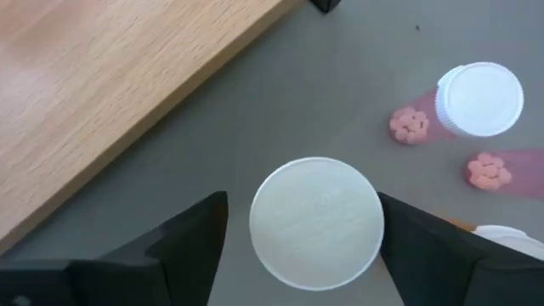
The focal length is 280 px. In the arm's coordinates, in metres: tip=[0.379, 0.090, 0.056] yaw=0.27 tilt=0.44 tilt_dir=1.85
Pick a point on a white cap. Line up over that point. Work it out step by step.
White cap: pixel (316, 223)
Where the gripper would land: (299, 203)
Error right in the image ≈ 0.005 m
Error up in the image ≈ -0.005 m
Image right, in the arm's axes = (cos(yaw), sin(yaw)) = (cos(0.27), sin(0.27)) = (0.964, 0.267)
Image up, in the arm's axes = (-sin(yaw), cos(yaw)) = (-0.267, 0.964)
Move = error right × image right + error up × image up = 0.005 × (0.964, 0.267) + (-0.005) × (-0.267, 0.964) = (0.006, -0.003) m
New position = tip + move = (0.379, 0.090) + (0.006, -0.003) = (0.385, 0.087) m
Distance to move = √(0.006² + (-0.003)²) = 0.007 m
Lined up to begin with (within 0.02 m)? 0.007 < 0.02, so yes
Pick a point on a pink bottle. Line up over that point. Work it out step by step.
Pink bottle: pixel (478, 99)
Where the gripper would land: (299, 203)
Error right in the image ≈ 0.063 m
Error up in the image ≈ 0.037 m
Image right, in the arm's axes = (cos(yaw), sin(yaw)) = (cos(0.27), sin(0.27)) = (0.964, 0.267)
Image up, in the arm's axes = (-sin(yaw), cos(yaw)) = (-0.267, 0.964)
Move = error right × image right + error up × image up = 0.063 × (0.964, 0.267) + 0.037 × (-0.267, 0.964) = (0.051, 0.052) m
New position = tip + move = (0.379, 0.090) + (0.051, 0.052) = (0.430, 0.142) m
Distance to move = √(0.051² + 0.052²) = 0.073 m
Lined up to begin with (within 0.02 m)? 0.073 ≥ 0.02, so no
